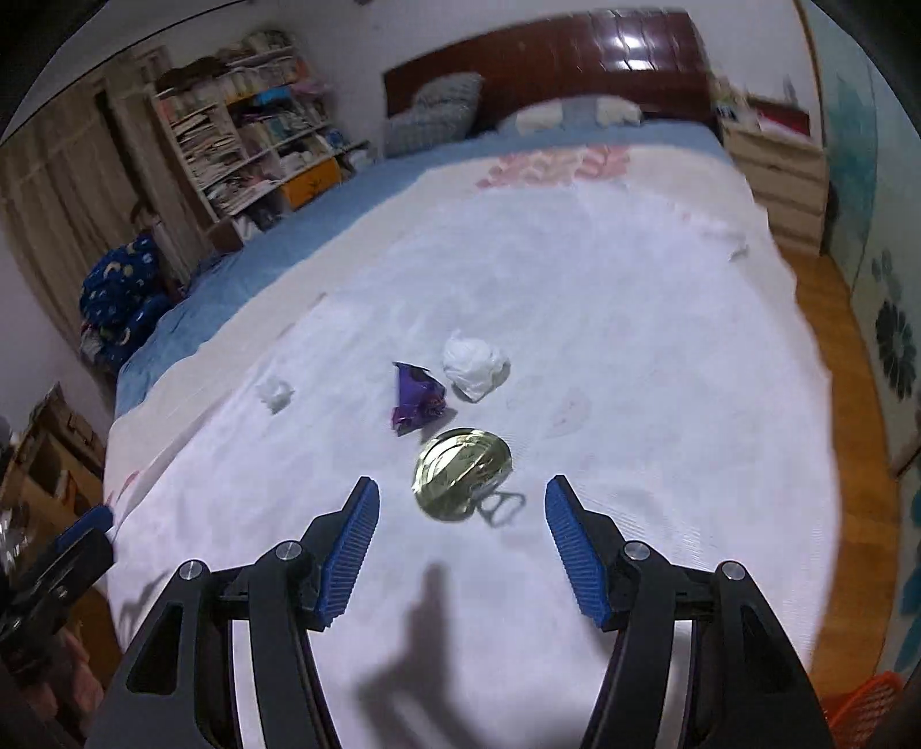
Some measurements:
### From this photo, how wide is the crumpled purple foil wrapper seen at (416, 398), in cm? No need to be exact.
3 cm

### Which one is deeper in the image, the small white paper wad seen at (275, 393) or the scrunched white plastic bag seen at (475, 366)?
The small white paper wad.

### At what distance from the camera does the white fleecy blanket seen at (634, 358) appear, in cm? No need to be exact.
About 21 cm from the camera.

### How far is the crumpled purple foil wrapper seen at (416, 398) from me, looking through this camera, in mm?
About 213 mm from the camera.

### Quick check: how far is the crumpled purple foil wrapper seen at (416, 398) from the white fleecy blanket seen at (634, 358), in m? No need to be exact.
About 0.14 m, straight-line.

